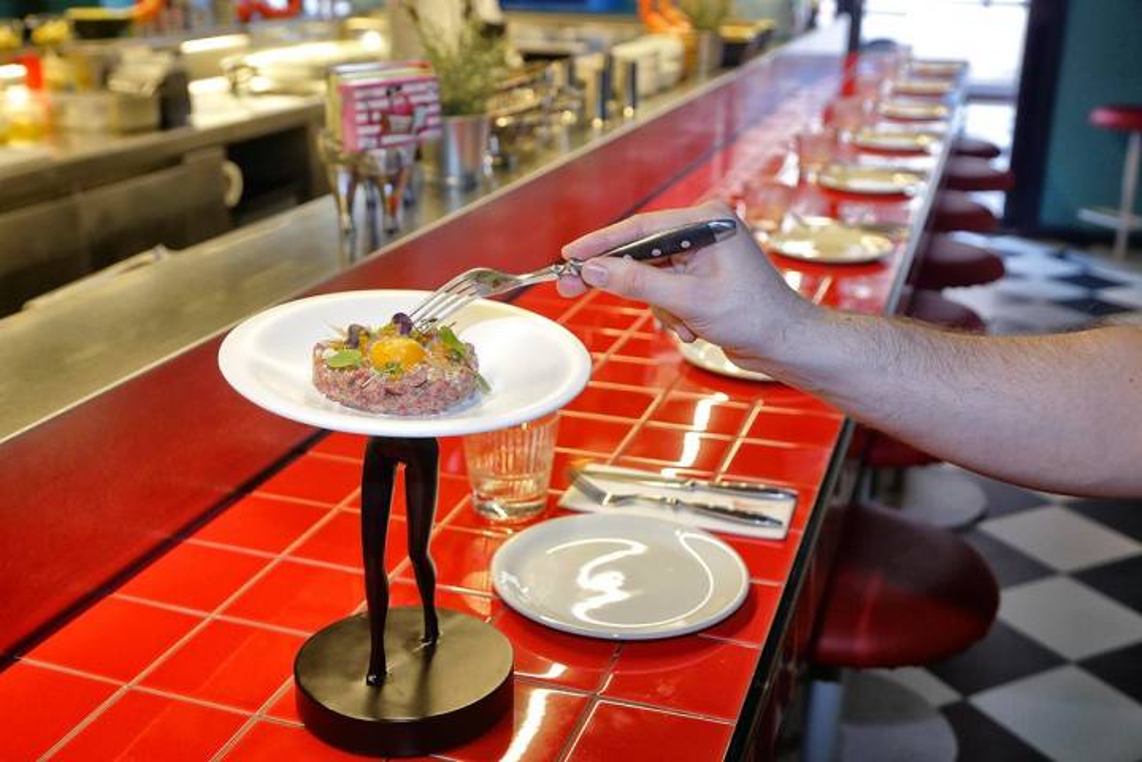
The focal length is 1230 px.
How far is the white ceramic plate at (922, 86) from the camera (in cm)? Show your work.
Edges: (892, 85), (953, 89)
True size across the line of sight ~ 27.6 cm
Size in pixels = sqrt((953 - 892)**2 + (89 - 85)**2) = 61 px
Depth = focal length * true size / size in pixels = 1230 * 27.6 / 61 = 556.5 cm
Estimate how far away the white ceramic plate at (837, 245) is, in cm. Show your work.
Edges: (766, 239), (894, 247)
True size across the line of sight ~ 30.2 cm
Size in pixels = sqrt((894 - 766)**2 + (247 - 239)**2) = 128 px
Depth = focal length * true size / size in pixels = 1230 * 30.2 / 128 = 290.2 cm
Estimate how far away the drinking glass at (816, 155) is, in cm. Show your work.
Edges: (814, 130), (814, 181)
True size across the line of sight ~ 15.3 cm
Size in pixels = 181 - 130 = 51 px
Depth = focal length * true size / size in pixels = 1230 * 15.3 / 51 = 369.0 cm
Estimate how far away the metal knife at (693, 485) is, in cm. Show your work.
Edges: (572, 484), (790, 489)
True size across the line of sight ~ 29.1 cm
Size in pixels = sqrt((790 - 572)**2 + (489 - 484)**2) = 218 px
Depth = focal length * true size / size in pixels = 1230 * 29.1 / 218 = 164.2 cm
